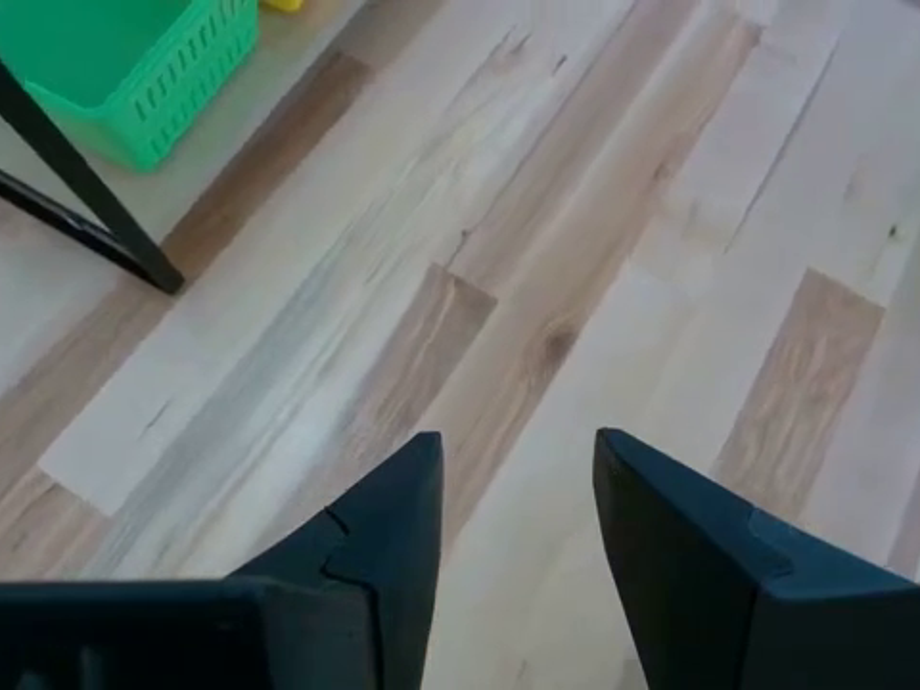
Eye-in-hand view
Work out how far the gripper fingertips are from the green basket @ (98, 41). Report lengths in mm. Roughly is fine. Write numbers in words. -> three hundred thirty-five millimetres
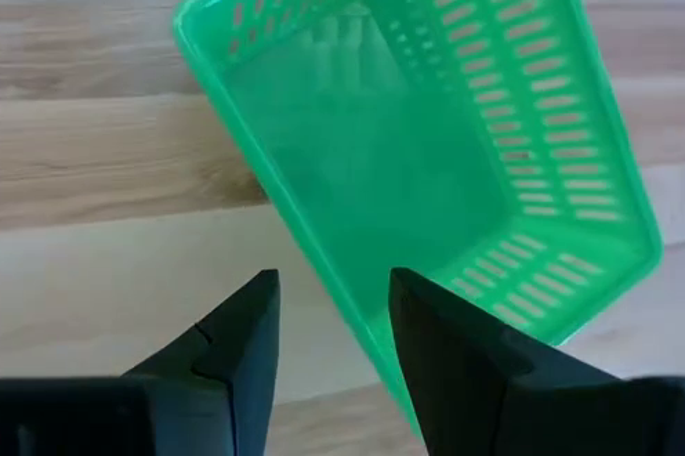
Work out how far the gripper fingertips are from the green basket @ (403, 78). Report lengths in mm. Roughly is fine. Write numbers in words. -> one hundred eleven millimetres
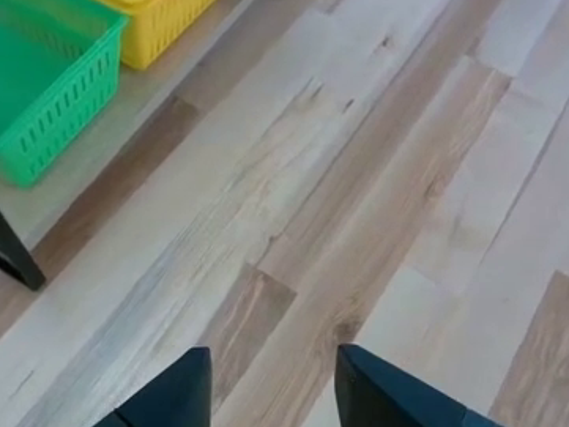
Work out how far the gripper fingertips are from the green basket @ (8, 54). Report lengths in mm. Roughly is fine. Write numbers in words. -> three hundred forty-six millimetres
